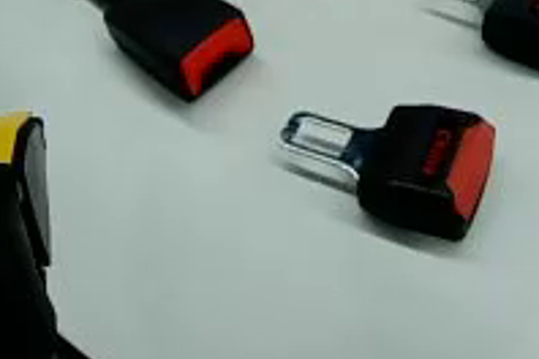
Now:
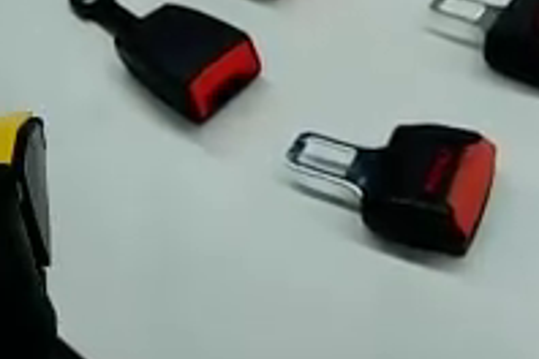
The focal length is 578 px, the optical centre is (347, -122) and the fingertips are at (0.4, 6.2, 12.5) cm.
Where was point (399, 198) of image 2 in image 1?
[396, 181]
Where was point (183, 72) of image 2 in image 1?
[175, 48]
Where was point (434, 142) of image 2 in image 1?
[432, 124]
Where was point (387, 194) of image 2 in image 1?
[384, 176]
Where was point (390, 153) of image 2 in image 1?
[387, 134]
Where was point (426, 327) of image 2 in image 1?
[420, 314]
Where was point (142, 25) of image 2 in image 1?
[133, 0]
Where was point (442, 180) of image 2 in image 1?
[440, 163]
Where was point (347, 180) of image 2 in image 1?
[342, 162]
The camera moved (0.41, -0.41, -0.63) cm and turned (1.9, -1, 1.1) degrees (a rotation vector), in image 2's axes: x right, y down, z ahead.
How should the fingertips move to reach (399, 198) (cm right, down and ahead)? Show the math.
Same point in image 1: (396, 181)
Lens distortion: noticeable, but triangulation still works here
Without the rotation = (396, 181) rotated by (-1.9, 1, -1.1) degrees = (413, 205)
Parallax in x = 413 - 399 = 14 px
Pixels from centre = 413 - 347 = 66 px
Depth = (focal length * move right - pixels from centre * move ahead) / parallax = (578 * 0.41 - 66 * (-0.63)) / 14 = (236.98 - (-41.58)) / 14 = 278.56 / 14 = 19.9 cm
Right of the camera ~ 2.0 cm
Down from the camera ~ 12.5 cm
Offset = (right, down, depth) - fingertips = (2.0, 12.5, 19.9) - (0.4, 6.2, 12.5) = (1.6, 6.3, 7.4) cm
If I closed now, would that point be between the fingertips? no
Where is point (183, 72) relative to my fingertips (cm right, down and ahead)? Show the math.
Same point in image 1: (175, 48)
Lens distortion: too large to triangulate
Depth by eye ~ 26.3 cm
Right of the camera ~ -8.0 cm
Down from the camera ~ 9.5 cm
Offset = (right, down, depth) - fingertips = (-8.0, 9.5, 26.3) - (0.4, 6.2, 12.5) = (-8.4, 3.3, 13.8) cm
If I closed now, would that point be between the fingertips? no
